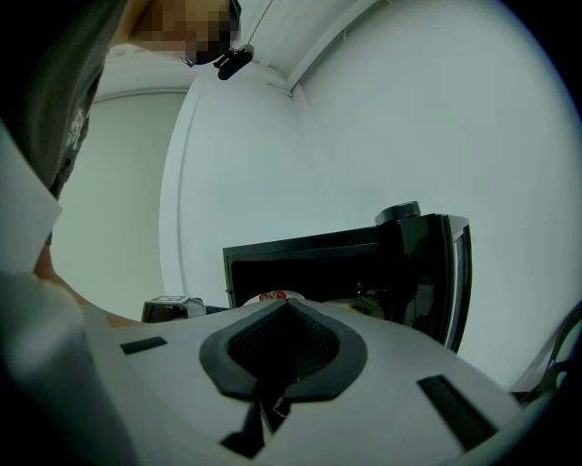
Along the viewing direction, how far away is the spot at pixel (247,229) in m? 0.74
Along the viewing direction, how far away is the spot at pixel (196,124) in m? 0.64
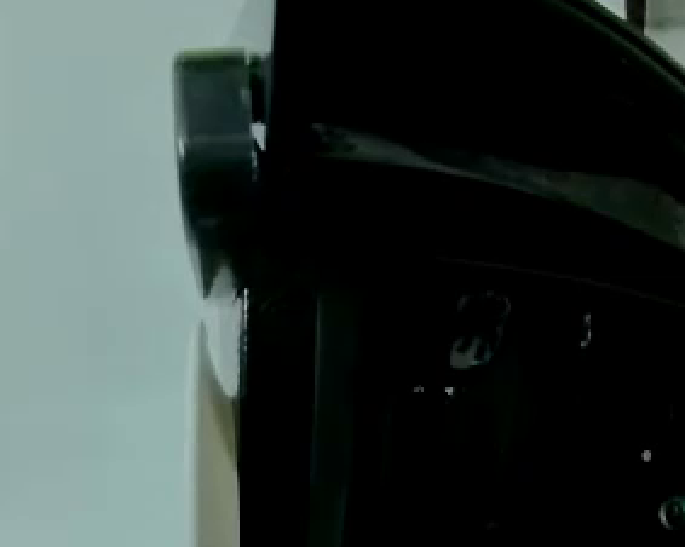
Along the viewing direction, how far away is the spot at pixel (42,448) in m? 0.64
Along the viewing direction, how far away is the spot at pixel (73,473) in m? 0.61
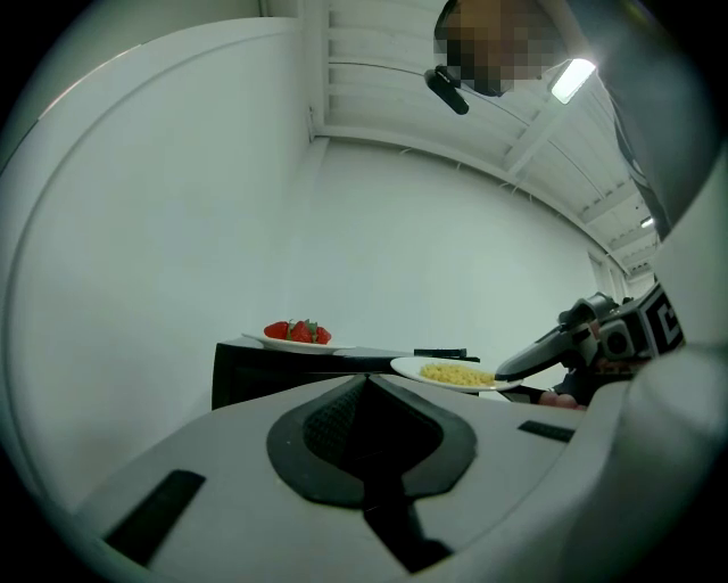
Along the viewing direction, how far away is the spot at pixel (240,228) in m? 0.60
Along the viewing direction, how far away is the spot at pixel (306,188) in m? 1.02
